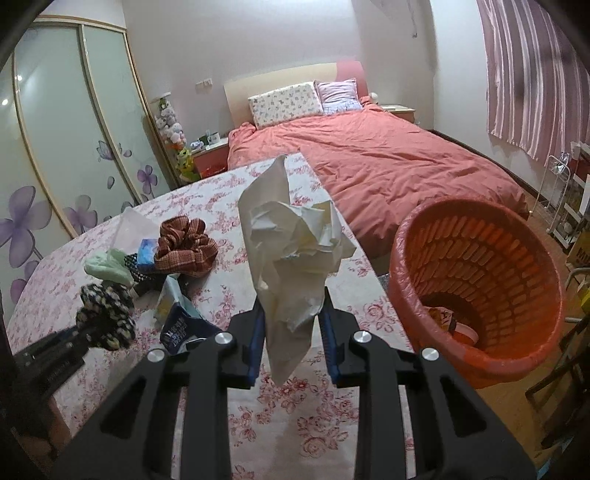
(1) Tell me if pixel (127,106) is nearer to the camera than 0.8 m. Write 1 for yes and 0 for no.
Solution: 0
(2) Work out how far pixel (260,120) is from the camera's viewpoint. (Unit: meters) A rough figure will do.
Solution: around 1.9 m
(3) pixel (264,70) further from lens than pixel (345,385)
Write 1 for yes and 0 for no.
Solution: 1
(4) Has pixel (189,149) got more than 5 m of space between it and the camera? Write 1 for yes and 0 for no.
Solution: 0
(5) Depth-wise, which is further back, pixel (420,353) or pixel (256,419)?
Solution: pixel (256,419)
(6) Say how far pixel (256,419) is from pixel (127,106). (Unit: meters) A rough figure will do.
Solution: around 2.5 m
